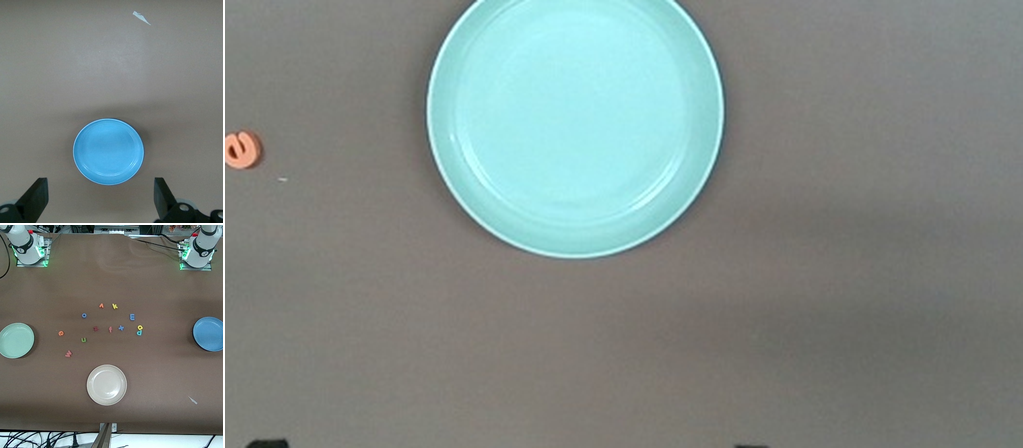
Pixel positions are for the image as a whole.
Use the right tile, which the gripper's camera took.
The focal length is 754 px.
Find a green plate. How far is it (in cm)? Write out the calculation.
Pixel: (575, 108)
Edge pixels: (427, 110), (725, 110)
Apparent size = 725 - 427 = 298 px
Real size ≈ 19.9 cm
Depth = focal length * real size / apparent size = 754 * 19.9 / 298 = 50.4 cm
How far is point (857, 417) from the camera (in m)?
0.580
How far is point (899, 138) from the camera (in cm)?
53.2
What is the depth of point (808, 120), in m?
0.529
